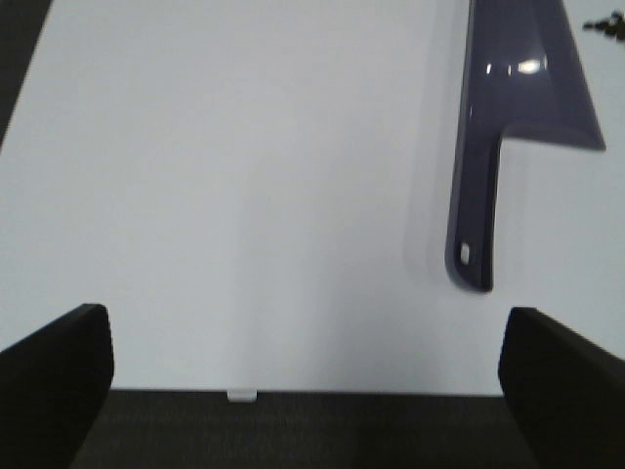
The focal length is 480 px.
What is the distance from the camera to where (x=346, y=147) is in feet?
1.282

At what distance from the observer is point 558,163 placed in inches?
15.05

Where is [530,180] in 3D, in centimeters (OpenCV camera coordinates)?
(17.1, -2.6, 37.7)

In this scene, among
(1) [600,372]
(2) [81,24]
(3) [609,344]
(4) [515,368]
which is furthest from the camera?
(2) [81,24]

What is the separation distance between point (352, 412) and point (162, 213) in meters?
0.200

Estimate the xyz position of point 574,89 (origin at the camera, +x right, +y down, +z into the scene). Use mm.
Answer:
(218, -102, 403)

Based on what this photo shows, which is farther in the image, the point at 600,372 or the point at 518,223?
the point at 518,223

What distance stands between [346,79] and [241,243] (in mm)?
170

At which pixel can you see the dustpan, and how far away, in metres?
[522, 79], 0.407 metres

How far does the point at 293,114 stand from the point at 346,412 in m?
0.233

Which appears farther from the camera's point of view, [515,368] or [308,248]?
[308,248]

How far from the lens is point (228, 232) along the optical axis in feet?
1.198

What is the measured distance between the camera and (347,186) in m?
0.378

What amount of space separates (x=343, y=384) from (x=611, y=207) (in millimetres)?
241

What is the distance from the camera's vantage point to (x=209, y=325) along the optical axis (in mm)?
340

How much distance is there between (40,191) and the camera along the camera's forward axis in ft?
1.245

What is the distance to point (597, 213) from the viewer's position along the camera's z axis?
36.6 cm

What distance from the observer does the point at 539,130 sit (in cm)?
39.2
